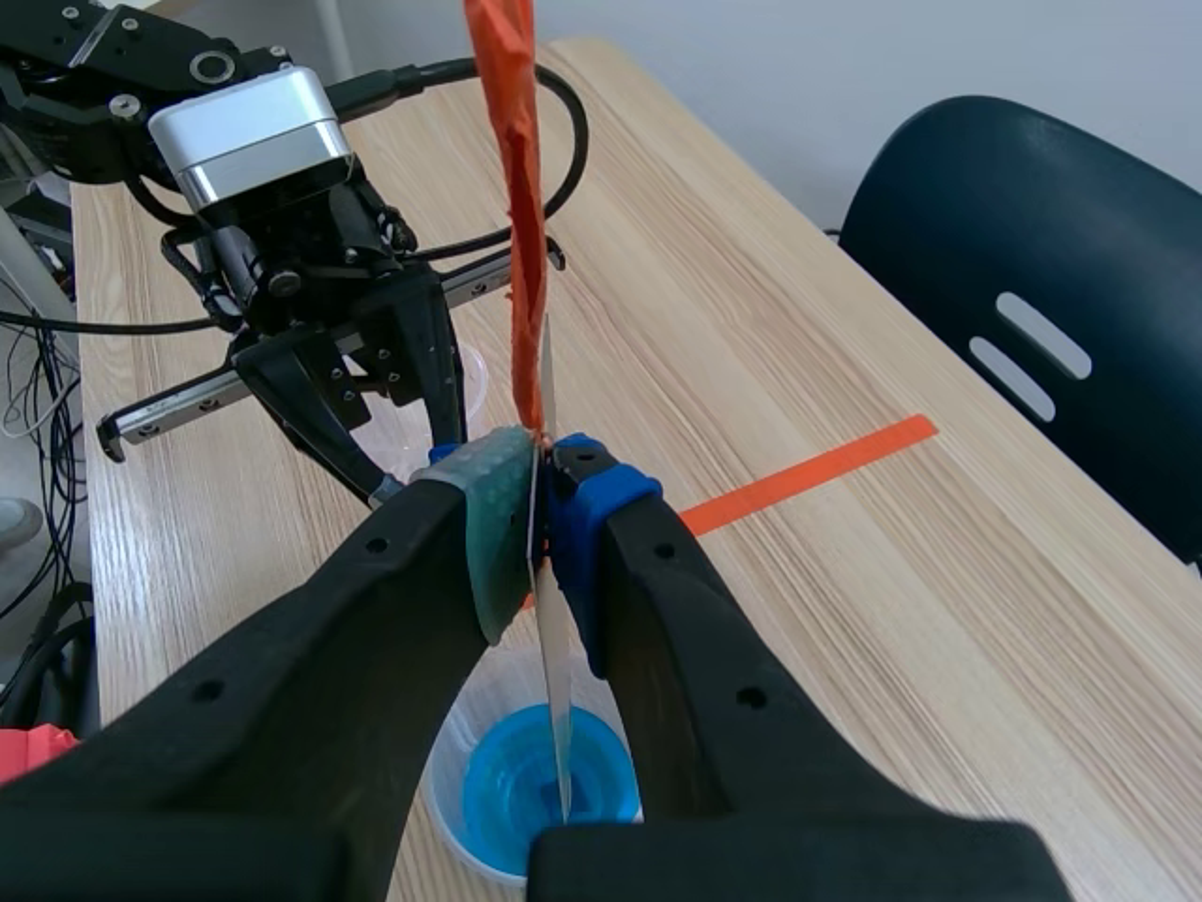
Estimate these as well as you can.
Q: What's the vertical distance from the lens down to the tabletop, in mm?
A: 400 mm
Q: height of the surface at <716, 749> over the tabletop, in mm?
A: 338 mm
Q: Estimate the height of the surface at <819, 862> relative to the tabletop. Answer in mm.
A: 351 mm
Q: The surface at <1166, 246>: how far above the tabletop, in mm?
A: 76 mm
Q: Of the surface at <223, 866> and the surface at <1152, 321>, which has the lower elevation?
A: the surface at <1152, 321>
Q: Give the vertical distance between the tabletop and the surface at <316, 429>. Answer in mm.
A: 218 mm
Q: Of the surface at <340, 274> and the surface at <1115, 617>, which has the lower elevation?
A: the surface at <1115, 617>
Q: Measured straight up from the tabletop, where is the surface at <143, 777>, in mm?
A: 343 mm
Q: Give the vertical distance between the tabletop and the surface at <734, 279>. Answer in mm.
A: 0 mm
